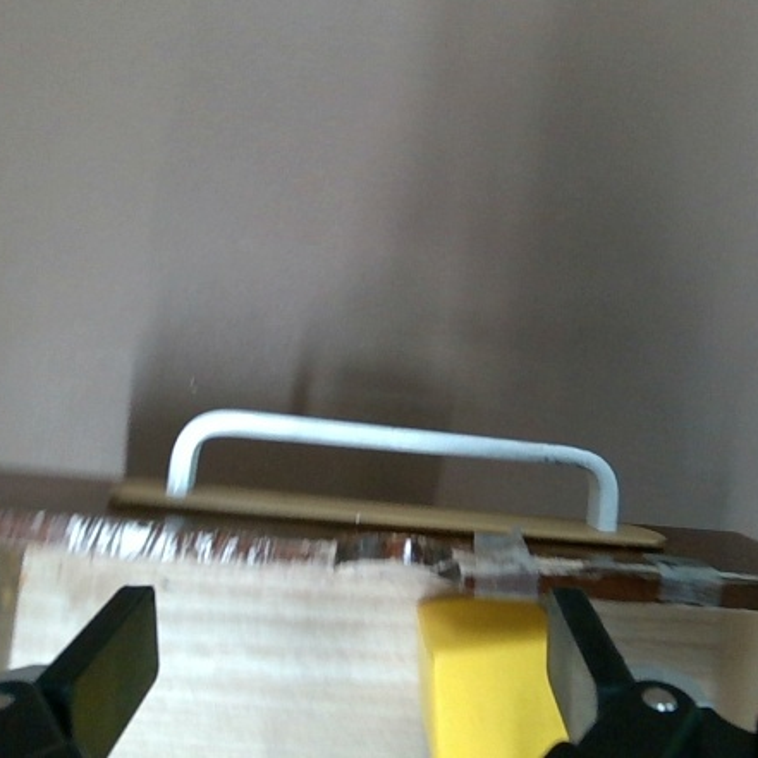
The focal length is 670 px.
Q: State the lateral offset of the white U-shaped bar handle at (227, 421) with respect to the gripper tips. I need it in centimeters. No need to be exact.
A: left 5 cm
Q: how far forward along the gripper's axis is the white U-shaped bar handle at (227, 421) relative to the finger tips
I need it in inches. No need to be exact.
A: about 3 in
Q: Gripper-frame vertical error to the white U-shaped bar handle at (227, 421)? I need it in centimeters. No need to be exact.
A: up 3 cm
